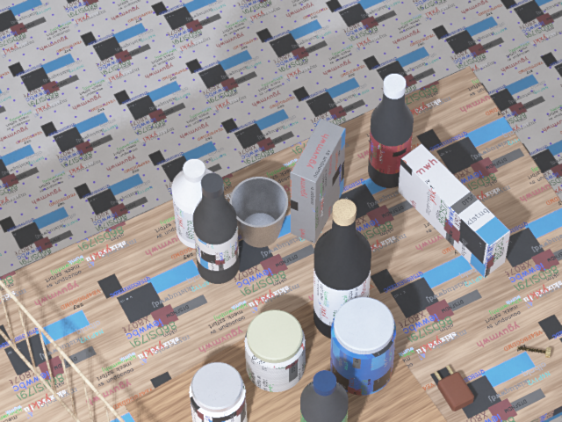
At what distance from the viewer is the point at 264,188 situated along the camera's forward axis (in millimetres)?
2884

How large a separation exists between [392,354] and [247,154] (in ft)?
4.27

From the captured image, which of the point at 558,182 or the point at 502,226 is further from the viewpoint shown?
the point at 558,182

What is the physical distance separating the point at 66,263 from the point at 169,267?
5.82 inches

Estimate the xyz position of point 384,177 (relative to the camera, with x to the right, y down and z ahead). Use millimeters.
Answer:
(148, -49, 2927)

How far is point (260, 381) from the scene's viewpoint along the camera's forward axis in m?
2.77

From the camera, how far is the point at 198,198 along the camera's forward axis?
9.175ft

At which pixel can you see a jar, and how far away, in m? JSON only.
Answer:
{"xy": [275, 351], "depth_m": 2.708}

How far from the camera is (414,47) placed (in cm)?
410.2

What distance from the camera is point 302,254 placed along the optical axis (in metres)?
2.90

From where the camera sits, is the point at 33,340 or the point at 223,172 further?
the point at 223,172

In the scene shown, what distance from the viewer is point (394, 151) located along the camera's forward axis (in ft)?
9.40

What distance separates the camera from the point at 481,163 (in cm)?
297.1

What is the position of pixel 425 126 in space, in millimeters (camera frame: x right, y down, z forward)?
(213, -125, 3004)

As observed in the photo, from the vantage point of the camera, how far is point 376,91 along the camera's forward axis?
4049 mm

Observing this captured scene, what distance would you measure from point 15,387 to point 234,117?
132.3 cm

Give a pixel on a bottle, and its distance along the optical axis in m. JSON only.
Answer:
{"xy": [340, 266], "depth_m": 2.657}

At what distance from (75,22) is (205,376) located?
1.63 meters
